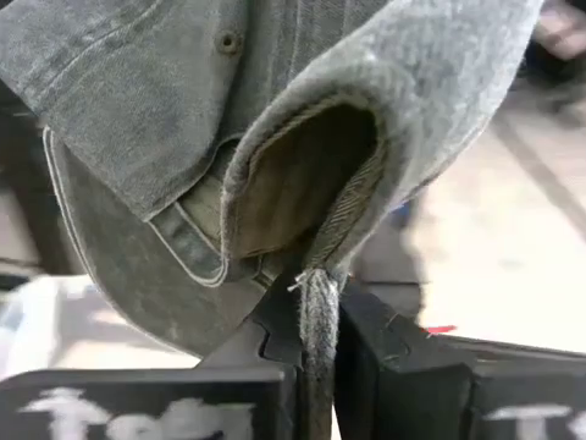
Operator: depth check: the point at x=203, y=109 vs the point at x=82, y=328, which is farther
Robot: the point at x=82, y=328
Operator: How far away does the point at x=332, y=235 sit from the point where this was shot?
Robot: 8.5 centimeters
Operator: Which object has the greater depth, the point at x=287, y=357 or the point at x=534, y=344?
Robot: the point at x=534, y=344
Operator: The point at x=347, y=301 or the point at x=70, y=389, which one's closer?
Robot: the point at x=70, y=389
